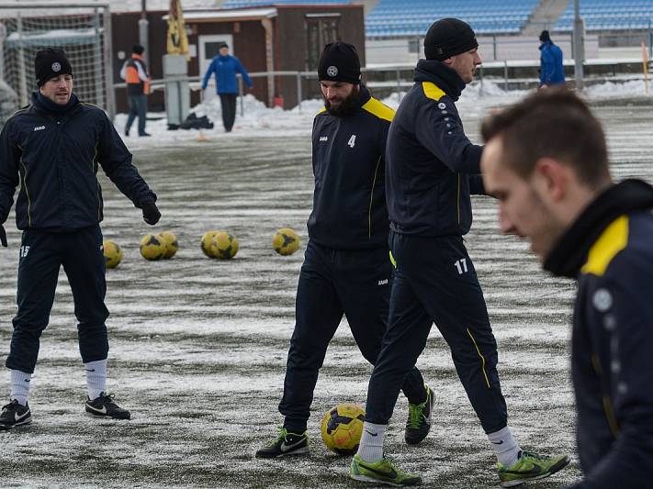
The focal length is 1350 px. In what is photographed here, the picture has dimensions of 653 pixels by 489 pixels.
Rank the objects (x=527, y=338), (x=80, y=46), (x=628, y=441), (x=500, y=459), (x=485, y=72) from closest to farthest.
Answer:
(x=628, y=441)
(x=500, y=459)
(x=527, y=338)
(x=80, y=46)
(x=485, y=72)

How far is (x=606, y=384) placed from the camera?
7.89 feet

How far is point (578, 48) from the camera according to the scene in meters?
42.1

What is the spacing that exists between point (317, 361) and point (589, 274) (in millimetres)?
4362

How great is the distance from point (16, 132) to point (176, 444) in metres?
2.06

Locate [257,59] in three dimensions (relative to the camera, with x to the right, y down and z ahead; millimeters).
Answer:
(-2203, -5934, 43257)

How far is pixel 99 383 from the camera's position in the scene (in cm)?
770

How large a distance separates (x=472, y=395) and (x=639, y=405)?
3769 millimetres

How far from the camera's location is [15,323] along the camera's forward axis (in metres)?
7.67

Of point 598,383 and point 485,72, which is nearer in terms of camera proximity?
point 598,383

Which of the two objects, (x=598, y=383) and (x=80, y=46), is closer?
(x=598, y=383)

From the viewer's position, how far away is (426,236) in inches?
235

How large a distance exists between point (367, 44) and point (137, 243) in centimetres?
4194

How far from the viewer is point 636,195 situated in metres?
2.43

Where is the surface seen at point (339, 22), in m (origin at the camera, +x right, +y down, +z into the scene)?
(0.43, -7.37, 44.81)

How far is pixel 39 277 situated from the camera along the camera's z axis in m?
7.58

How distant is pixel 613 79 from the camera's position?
46.0 m

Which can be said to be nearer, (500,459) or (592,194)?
(592,194)

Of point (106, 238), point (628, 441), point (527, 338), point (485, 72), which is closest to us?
point (628, 441)

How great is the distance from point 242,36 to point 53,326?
3368cm

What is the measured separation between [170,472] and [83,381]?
88.1 inches

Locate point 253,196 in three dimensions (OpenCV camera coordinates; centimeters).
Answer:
(-100, -66, 1869)

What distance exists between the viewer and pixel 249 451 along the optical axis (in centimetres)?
677
